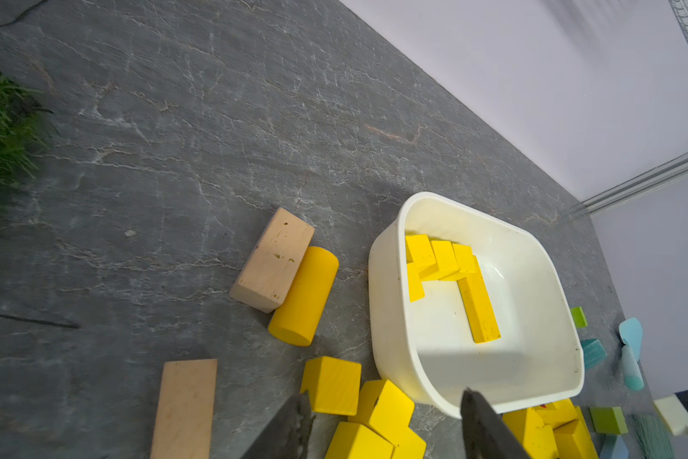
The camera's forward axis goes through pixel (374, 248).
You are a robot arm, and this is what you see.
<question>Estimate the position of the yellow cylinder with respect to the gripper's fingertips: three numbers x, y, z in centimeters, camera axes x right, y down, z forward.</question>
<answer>(-5.3, -0.6, 8.7)</answer>
